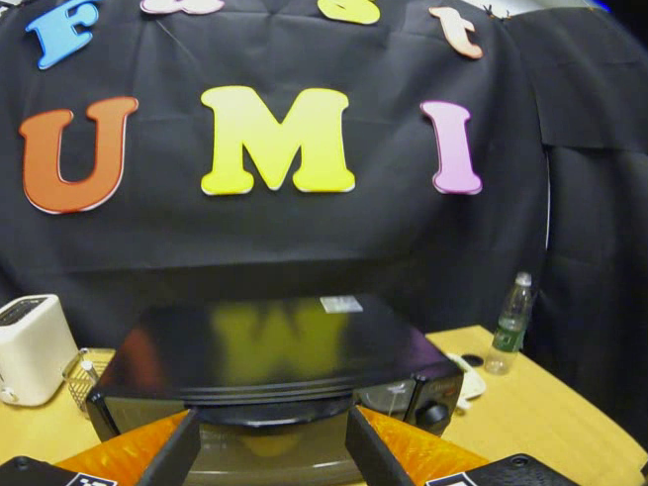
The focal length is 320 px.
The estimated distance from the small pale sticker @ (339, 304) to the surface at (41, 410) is 0.508 metres.
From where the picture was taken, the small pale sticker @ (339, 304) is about 0.380 metres away.
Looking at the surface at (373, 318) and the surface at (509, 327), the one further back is the surface at (509, 327).
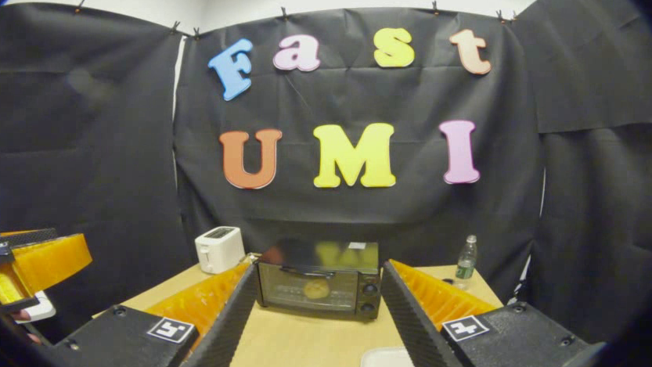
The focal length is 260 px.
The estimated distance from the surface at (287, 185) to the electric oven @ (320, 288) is 0.616 metres.
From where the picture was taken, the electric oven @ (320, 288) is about 0.620 metres away.
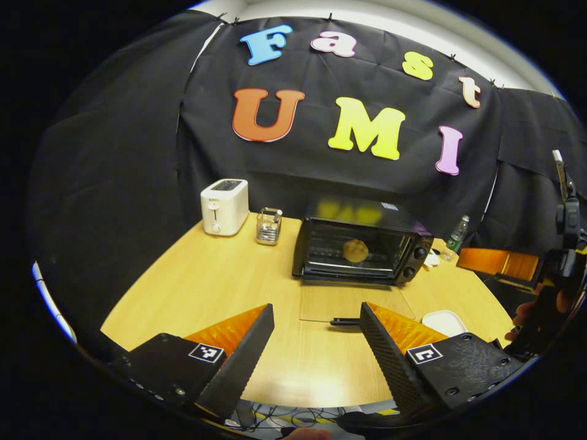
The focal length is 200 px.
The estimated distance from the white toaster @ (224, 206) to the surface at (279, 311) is 0.375 metres.
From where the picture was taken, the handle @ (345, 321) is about 0.315 metres away.
